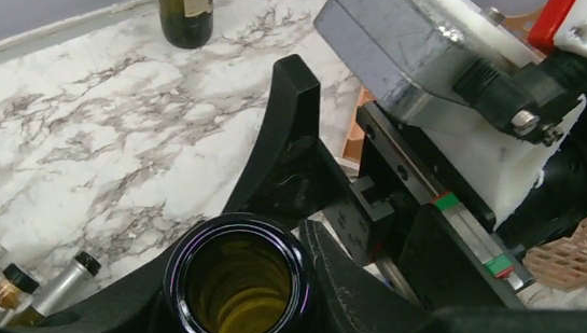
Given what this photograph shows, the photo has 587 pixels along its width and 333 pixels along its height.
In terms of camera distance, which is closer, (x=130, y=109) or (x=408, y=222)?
(x=408, y=222)

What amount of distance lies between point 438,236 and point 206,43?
1.925 feet

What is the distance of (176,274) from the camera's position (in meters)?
0.098

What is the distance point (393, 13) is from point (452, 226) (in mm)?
68

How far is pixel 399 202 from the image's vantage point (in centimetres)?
18.8

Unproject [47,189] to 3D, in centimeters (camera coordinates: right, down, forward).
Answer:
(-29.4, 2.7, 54.5)

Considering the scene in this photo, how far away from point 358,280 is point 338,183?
0.113 metres

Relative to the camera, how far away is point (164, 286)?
0.093 meters

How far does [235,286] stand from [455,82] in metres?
0.075

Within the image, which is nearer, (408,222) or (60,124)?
(408,222)

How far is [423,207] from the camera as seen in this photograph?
0.496 ft

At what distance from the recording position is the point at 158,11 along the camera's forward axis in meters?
0.625

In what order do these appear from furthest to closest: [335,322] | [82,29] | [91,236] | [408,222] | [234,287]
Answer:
[82,29]
[91,236]
[408,222]
[234,287]
[335,322]

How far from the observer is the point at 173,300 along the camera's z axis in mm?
94

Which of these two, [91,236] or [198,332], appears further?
[91,236]

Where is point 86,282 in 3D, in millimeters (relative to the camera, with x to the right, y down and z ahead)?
(-206, 116, 455)

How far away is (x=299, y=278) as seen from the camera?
10.8 centimetres

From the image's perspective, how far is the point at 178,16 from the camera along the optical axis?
609mm

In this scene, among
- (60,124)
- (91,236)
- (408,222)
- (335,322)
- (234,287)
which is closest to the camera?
(335,322)

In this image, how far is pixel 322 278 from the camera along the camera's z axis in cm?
9.9

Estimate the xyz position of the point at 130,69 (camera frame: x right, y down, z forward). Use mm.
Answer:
(-225, -133, 636)

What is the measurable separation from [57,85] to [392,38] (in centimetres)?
60.7

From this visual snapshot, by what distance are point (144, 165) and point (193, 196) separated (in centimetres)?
7.4
